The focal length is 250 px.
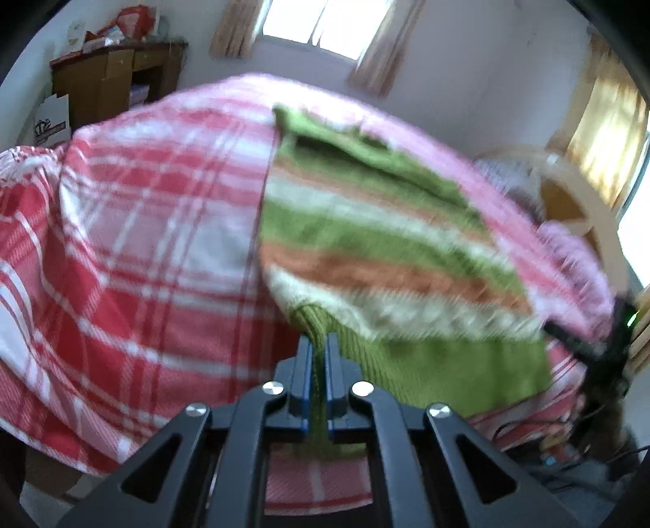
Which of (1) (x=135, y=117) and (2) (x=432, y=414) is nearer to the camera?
(2) (x=432, y=414)

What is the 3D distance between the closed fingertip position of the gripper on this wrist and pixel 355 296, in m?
0.060

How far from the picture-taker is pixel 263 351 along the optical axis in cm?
14.8

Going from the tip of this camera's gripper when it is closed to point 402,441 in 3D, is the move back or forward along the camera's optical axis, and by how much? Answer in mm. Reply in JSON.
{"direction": "back", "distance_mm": 77}

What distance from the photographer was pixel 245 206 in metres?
0.199

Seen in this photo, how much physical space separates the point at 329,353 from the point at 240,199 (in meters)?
0.158

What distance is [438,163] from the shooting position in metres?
0.694

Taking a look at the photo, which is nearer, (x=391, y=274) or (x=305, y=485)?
(x=305, y=485)

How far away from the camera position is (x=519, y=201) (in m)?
1.048

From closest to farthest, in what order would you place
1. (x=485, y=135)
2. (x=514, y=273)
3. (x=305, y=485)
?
1. (x=305, y=485)
2. (x=514, y=273)
3. (x=485, y=135)

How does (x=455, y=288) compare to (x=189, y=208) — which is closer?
(x=189, y=208)

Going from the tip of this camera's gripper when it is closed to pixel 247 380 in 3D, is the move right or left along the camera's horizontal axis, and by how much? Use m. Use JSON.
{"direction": "left", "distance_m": 0.042}

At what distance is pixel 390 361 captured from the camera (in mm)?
161

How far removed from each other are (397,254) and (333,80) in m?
2.260

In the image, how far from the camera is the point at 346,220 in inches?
8.93

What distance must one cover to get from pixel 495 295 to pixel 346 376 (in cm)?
25.3

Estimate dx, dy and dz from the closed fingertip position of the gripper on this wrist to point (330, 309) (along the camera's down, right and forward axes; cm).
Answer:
(-1.4, 0.8, 2.8)

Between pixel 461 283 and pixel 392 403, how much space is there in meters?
0.217

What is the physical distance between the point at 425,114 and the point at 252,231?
2.543m

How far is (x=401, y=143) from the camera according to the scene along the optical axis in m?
0.657

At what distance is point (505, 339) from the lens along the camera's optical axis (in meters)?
0.218

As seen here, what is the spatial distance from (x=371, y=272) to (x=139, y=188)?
217mm

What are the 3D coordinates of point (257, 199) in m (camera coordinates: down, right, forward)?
(-0.069, -0.053, 0.208)

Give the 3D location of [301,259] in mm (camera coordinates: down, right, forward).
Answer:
(-13, -12, 180)

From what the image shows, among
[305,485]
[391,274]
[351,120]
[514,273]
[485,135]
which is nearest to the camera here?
[305,485]

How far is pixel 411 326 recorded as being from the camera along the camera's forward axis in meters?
0.184

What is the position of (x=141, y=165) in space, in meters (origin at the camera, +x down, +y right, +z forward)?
(-0.109, -0.173, 0.181)
